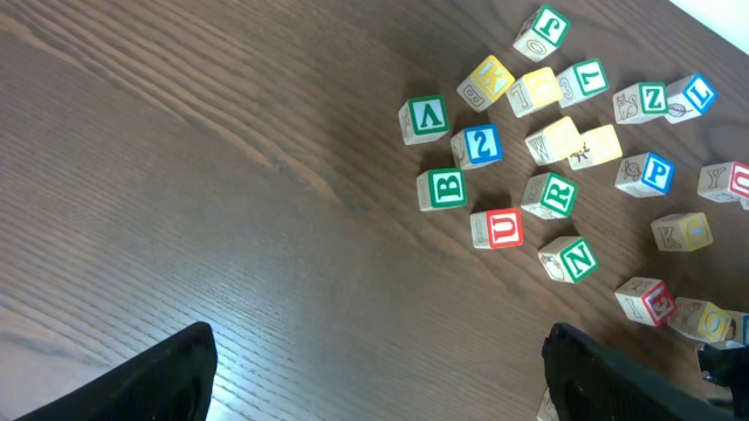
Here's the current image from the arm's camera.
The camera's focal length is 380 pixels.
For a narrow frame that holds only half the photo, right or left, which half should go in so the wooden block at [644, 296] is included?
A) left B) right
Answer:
B)
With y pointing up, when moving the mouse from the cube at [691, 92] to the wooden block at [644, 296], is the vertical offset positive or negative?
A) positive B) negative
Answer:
B)
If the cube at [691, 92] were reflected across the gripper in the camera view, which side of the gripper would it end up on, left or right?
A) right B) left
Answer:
B)
